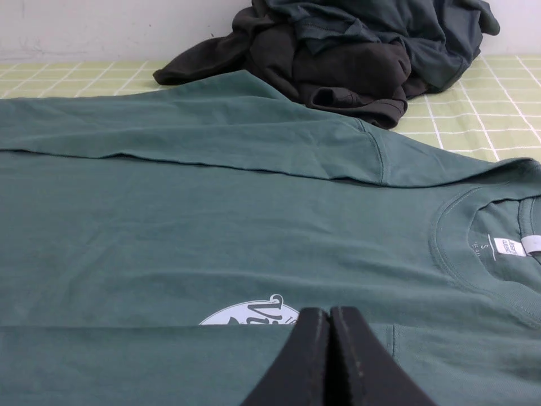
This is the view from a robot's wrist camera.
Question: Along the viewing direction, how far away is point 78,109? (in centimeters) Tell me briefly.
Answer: In this image, the depth of point 78,109 is roughly 57.0 centimetres.

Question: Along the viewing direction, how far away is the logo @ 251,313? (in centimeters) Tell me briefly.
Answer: In this image, the depth of the logo @ 251,313 is roughly 32.2 centimetres.

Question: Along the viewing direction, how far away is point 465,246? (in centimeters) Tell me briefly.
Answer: In this image, the depth of point 465,246 is roughly 35.5 centimetres.

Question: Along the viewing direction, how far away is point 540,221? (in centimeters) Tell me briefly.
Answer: In this image, the depth of point 540,221 is roughly 37.7 centimetres.

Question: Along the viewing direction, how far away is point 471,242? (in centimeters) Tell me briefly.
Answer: In this image, the depth of point 471,242 is roughly 36.2 centimetres.

